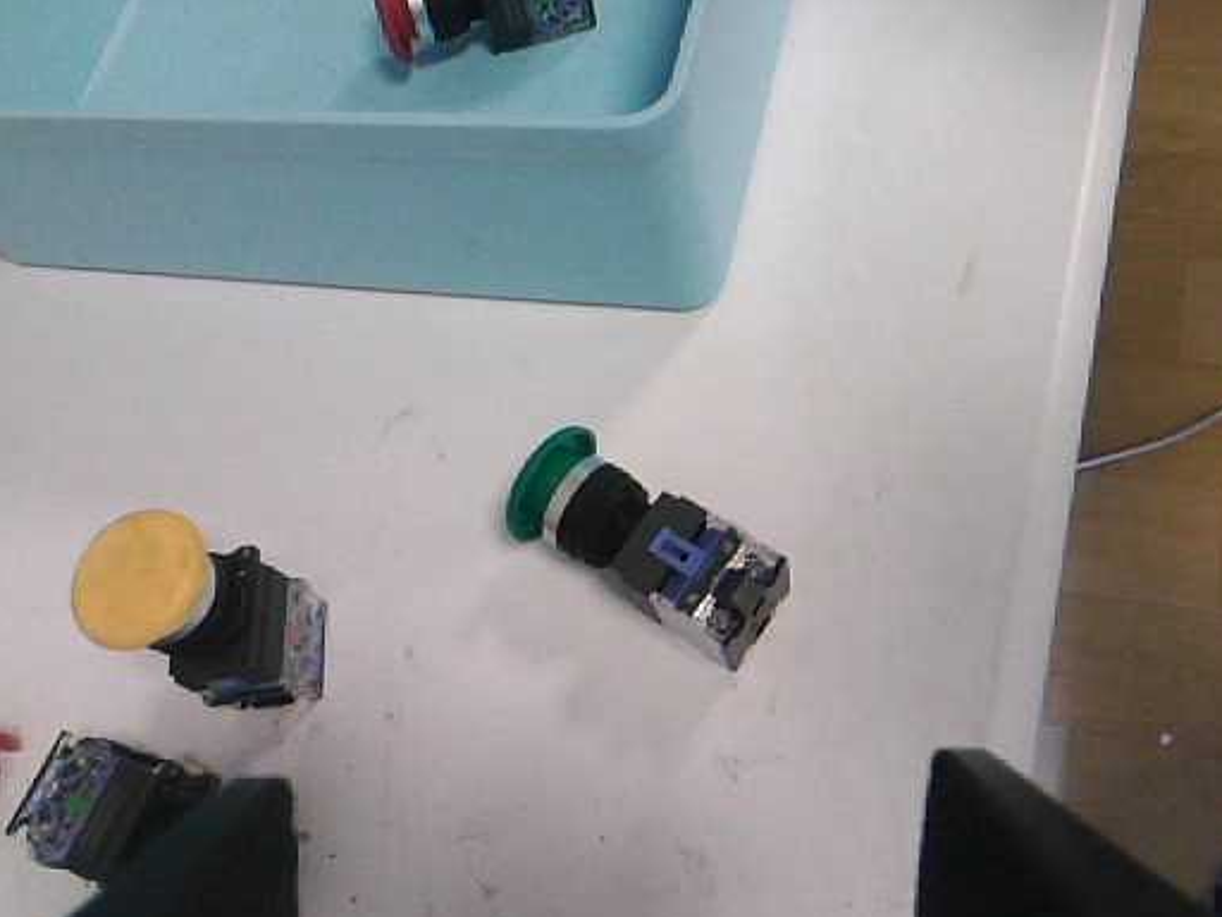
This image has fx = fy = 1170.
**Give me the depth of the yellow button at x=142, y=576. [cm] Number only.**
30.0

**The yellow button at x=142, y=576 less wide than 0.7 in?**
nope

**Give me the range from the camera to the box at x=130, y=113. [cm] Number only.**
33.8

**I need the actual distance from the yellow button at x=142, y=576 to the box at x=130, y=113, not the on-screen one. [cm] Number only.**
13.6

